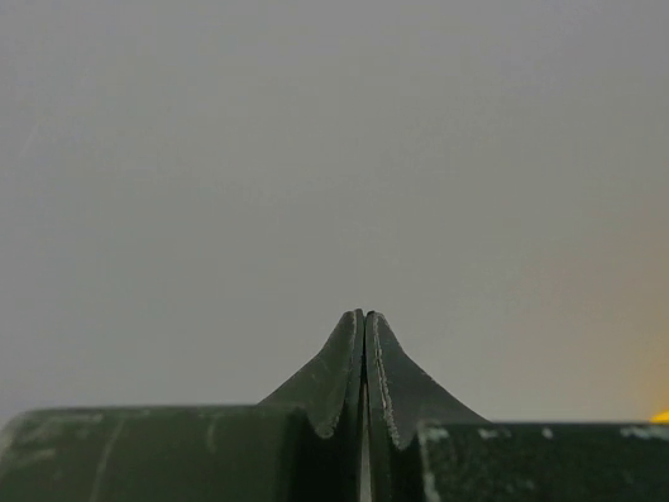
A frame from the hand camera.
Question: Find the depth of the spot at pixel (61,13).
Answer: Approximately 39.0 centimeters.

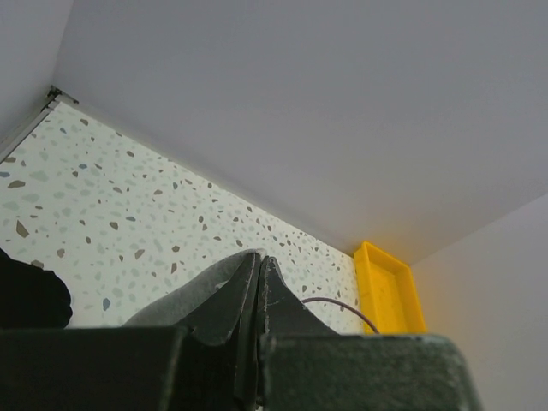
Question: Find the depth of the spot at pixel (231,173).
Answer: Approximately 91.6 centimeters.

